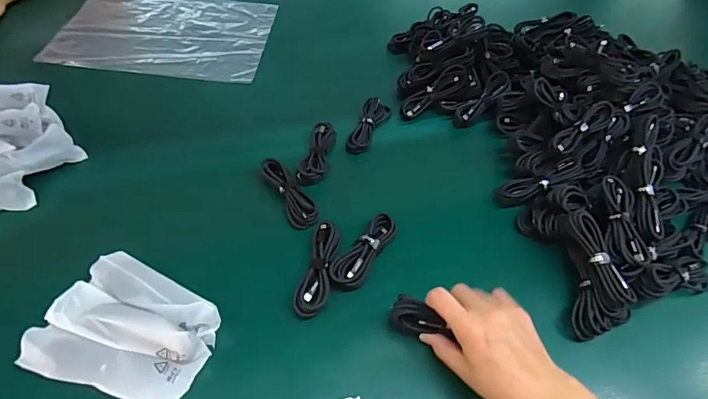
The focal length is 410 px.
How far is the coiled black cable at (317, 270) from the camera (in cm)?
44.5
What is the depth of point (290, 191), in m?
0.50
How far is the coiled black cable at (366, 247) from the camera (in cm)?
46.6
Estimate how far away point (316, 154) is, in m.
0.55
